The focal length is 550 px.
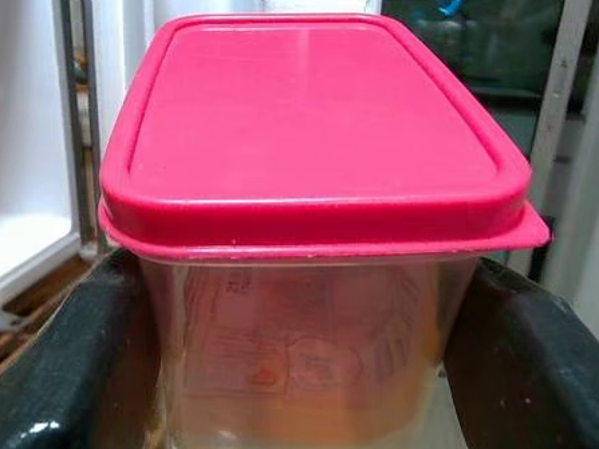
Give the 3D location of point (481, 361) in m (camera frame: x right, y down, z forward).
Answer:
(0.028, 0.021, 0.087)

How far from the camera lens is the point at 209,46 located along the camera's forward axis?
4.90 inches

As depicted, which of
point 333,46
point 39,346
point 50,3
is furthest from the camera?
point 50,3

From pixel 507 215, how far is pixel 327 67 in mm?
56

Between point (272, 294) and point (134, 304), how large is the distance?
21 millimetres

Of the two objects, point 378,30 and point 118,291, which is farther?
point 378,30

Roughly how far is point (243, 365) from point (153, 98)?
5.3 cm

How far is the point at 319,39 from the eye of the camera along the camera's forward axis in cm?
12.9

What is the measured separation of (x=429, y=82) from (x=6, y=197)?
0.680 m

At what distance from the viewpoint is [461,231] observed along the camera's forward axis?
0.074m

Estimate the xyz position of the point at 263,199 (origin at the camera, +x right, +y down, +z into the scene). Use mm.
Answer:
(-5, -3, 70)

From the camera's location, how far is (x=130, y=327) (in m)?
0.075

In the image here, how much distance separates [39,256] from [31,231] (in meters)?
0.059

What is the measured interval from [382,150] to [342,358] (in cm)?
3.9

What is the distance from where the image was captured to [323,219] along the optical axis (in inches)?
2.77

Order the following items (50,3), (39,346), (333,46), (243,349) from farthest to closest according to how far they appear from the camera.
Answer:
(50,3), (333,46), (243,349), (39,346)

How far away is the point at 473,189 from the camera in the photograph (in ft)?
0.239

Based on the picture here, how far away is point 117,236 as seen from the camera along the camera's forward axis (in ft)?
0.236

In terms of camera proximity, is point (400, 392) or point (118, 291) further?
point (400, 392)

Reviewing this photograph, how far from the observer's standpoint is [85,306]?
73 millimetres

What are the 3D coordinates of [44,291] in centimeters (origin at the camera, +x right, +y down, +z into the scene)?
(-28.0, 7.4, 57.7)

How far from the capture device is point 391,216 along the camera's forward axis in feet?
0.234

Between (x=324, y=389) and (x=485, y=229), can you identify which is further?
(x=324, y=389)
